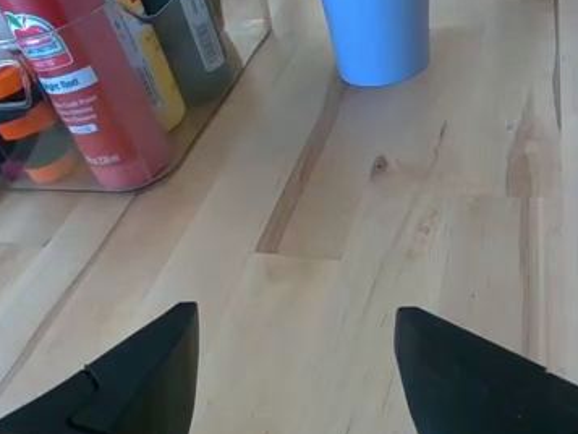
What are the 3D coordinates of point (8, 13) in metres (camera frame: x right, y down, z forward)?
(-0.129, -0.094, 0.235)

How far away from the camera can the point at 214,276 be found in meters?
0.249

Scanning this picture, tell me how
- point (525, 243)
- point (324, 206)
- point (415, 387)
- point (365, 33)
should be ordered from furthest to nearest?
point (365, 33), point (324, 206), point (525, 243), point (415, 387)

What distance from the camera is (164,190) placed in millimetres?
311

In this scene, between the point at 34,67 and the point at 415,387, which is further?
the point at 34,67

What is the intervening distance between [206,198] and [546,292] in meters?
0.175

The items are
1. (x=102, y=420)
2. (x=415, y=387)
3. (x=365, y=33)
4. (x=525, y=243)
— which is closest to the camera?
(x=102, y=420)

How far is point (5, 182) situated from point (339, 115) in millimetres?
225

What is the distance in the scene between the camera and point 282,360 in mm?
207

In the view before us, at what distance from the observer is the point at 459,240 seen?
0.763 ft

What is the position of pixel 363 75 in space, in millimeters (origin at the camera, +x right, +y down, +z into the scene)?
(46, -89, 339)

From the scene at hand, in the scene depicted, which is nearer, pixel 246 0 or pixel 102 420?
pixel 102 420

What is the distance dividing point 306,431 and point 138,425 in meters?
0.129

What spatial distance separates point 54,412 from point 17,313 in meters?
0.232

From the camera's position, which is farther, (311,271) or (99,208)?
(99,208)

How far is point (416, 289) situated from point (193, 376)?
140mm

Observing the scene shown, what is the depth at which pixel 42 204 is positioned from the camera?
331 mm

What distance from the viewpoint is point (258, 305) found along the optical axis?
0.230 metres

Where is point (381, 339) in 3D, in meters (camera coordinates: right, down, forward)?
(0.035, 0.047, 0.204)

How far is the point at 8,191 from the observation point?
1.157 feet

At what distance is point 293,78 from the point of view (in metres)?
0.376

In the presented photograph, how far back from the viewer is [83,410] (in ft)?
0.200

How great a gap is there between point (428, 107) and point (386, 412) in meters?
0.190
